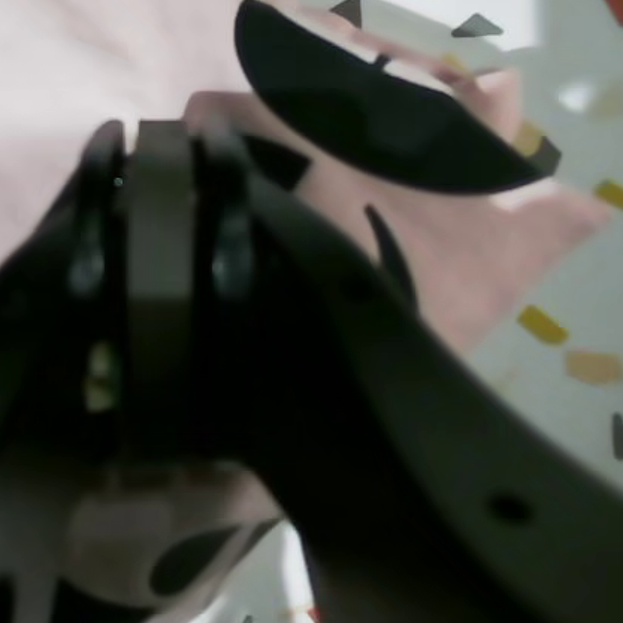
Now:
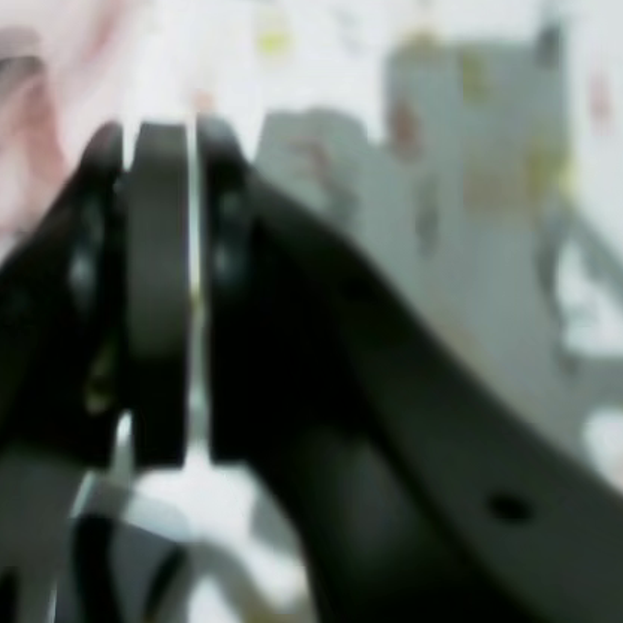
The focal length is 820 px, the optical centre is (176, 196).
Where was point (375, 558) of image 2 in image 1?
on the gripper
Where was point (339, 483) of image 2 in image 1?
on the gripper
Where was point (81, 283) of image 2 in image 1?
on the gripper
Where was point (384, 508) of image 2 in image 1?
on the gripper
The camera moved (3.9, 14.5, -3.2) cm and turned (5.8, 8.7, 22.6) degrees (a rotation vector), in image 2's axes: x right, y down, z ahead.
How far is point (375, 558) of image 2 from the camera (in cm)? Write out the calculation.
Same point in image 1: it moves with the camera, so can't triangulate
Depth ≈ 6.7 cm
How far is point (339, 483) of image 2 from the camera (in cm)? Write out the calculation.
Same point in image 1: it moves with the camera, so can't triangulate
Depth ≈ 7.4 cm
